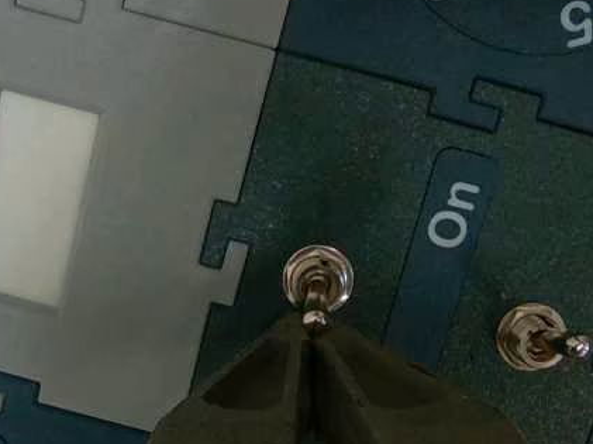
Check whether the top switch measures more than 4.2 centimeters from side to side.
No.
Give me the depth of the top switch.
14.5 centimeters.
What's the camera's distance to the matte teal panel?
14.1 centimeters.
